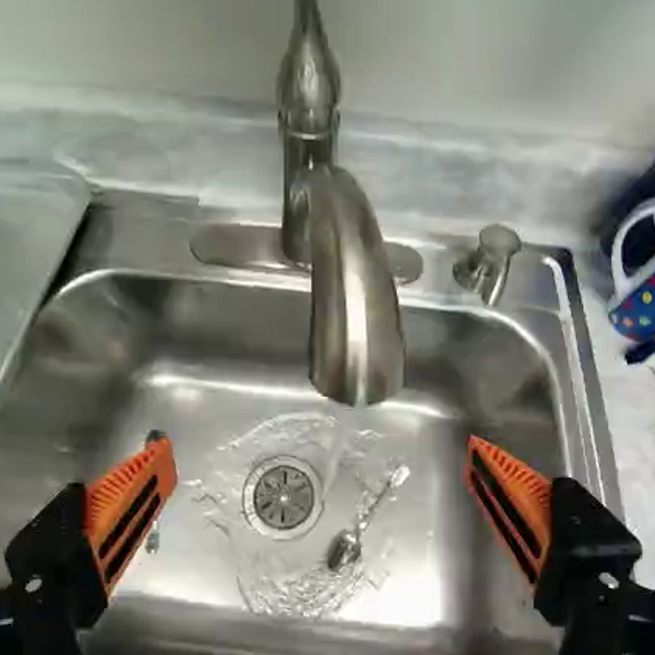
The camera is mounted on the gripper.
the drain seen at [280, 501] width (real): 11 centimetres
